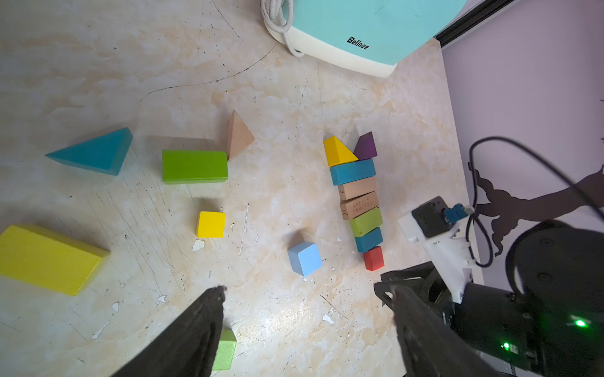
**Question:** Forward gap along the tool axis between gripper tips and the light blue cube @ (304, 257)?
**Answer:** around 13.3 cm

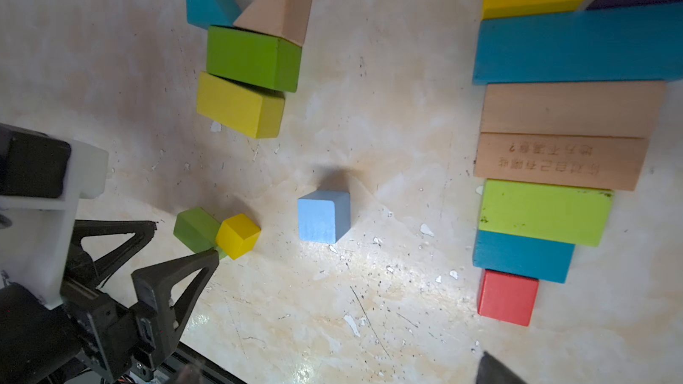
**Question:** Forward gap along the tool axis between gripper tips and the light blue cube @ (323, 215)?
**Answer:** around 12.0 cm

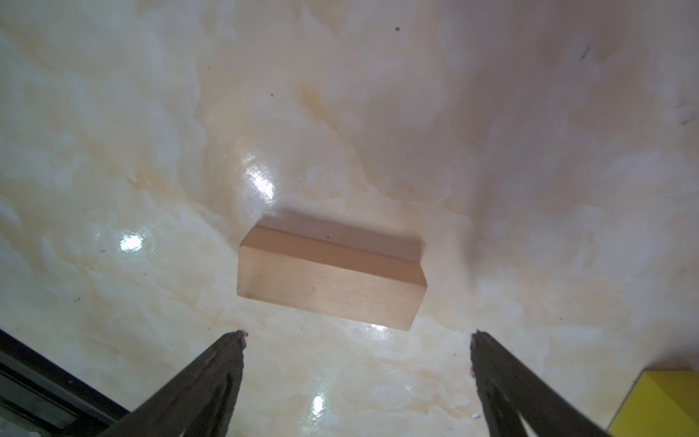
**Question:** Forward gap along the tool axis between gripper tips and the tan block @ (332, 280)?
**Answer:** around 1.1 cm

